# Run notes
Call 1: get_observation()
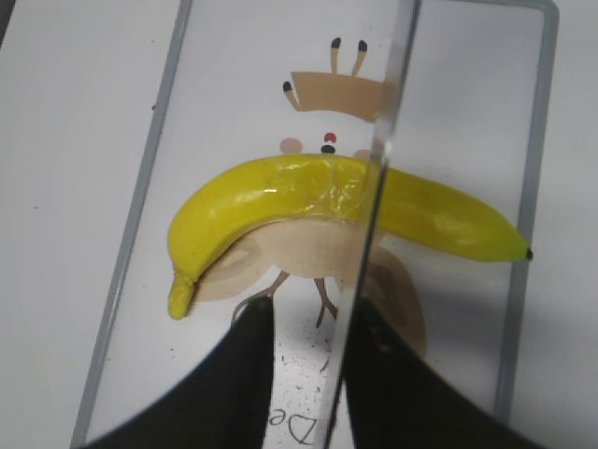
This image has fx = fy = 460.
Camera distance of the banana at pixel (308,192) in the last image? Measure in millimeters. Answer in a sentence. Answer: From where the picture was taken, the banana at pixel (308,192) in the last image is about 233 mm away.
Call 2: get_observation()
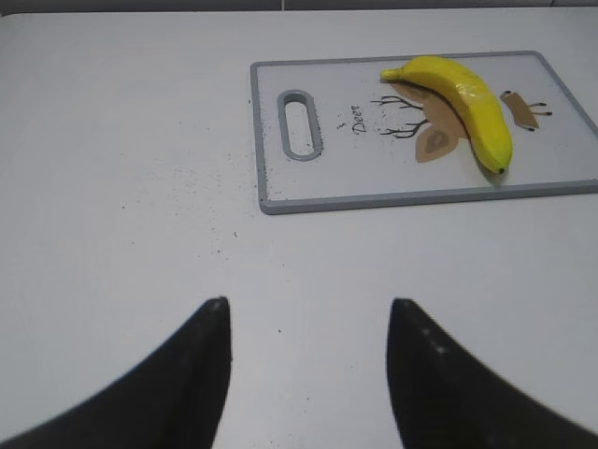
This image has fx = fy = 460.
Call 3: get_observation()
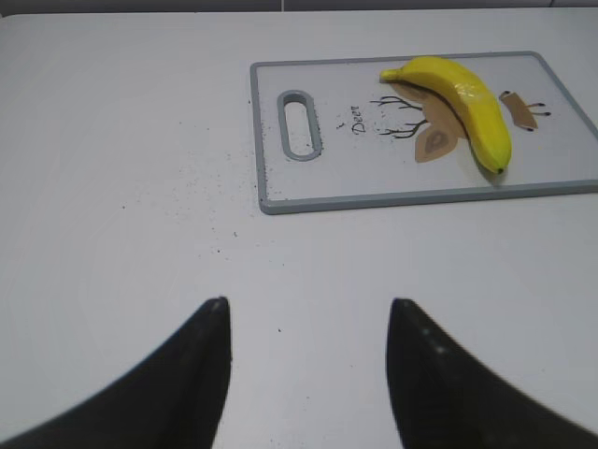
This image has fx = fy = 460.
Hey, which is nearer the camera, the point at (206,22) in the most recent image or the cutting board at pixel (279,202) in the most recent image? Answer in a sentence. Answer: Of the cutting board at pixel (279,202) in the most recent image and the point at (206,22) in the most recent image, the one nearer the lens is the cutting board at pixel (279,202) in the most recent image.
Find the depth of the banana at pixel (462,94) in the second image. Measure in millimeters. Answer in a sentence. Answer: From where the picture was taken, the banana at pixel (462,94) in the second image is about 462 mm away.
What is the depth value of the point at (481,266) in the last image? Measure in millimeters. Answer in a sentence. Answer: From where the picture was taken, the point at (481,266) in the last image is about 382 mm away.
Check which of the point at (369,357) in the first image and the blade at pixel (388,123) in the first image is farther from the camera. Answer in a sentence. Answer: Looking at the point at (369,357) in the first image and the blade at pixel (388,123) in the first image, the one further back is the blade at pixel (388,123) in the first image.
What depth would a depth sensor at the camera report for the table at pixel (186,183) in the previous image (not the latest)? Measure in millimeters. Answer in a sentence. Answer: The camera's distance to the table at pixel (186,183) in the previous image (not the latest) comes out to 443 mm.
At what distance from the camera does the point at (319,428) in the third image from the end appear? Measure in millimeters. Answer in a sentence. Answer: The camera depth at the point at (319,428) in the third image from the end is 238 mm.
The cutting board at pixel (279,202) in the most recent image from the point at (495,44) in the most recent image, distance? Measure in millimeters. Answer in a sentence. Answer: Going straight from the cutting board at pixel (279,202) in the most recent image to the point at (495,44) in the most recent image covers 367 mm.
